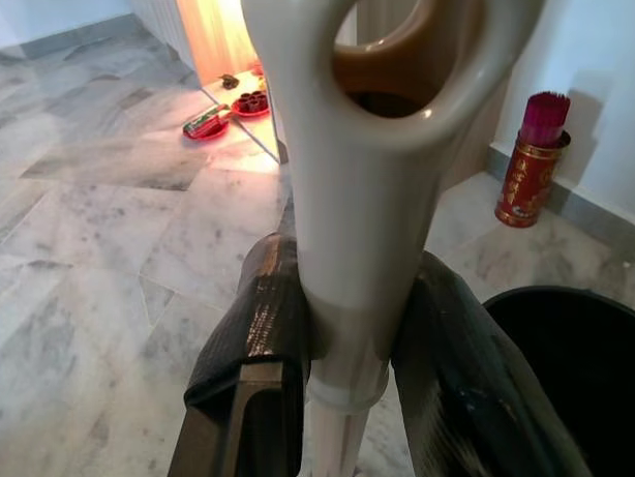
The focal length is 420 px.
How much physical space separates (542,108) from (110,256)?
1084 millimetres

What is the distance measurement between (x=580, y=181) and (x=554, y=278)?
24.7cm

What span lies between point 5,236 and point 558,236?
1502 mm

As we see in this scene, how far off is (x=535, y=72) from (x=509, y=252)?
419 millimetres

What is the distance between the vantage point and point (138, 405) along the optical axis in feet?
2.73

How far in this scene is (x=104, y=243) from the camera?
114.7 cm

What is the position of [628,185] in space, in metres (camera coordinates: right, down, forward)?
(0.663, -0.113, 0.892)

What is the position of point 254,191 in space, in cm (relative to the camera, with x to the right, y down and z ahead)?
(-18.4, -13.6, 123.6)

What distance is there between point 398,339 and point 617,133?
3.335 feet

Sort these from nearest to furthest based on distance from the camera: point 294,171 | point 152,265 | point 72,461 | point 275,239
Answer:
point 294,171, point 275,239, point 72,461, point 152,265

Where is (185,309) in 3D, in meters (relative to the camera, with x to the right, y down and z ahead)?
(-0.304, 0.165, 0.968)

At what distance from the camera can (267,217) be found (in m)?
1.15

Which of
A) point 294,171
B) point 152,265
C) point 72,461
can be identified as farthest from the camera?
point 152,265

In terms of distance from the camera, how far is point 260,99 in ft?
4.93

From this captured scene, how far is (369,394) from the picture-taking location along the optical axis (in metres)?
0.10

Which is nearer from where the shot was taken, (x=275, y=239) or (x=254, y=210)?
(x=275, y=239)

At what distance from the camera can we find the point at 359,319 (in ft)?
0.25

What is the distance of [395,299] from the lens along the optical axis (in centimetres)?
7.3

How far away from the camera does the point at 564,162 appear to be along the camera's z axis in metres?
1.00

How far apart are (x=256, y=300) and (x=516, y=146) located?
99.7cm

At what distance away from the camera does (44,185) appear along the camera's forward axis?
136.3 cm

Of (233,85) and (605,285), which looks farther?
(233,85)

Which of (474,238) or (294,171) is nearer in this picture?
(294,171)
